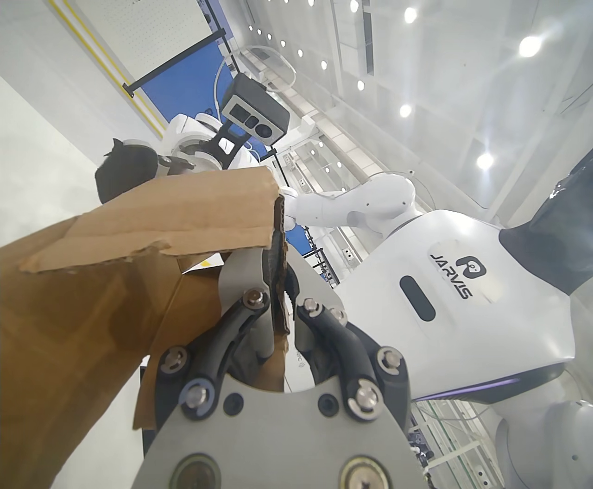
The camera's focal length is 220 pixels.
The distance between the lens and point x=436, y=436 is 14.4 feet.
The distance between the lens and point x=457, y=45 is 9.8 feet.
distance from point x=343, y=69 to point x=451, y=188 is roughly 11.8 feet
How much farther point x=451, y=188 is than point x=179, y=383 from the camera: 14.0 feet.
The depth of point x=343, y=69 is 16.2 feet.
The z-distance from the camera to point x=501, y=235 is 1.0 feet.
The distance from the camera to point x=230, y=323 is 0.3 feet.
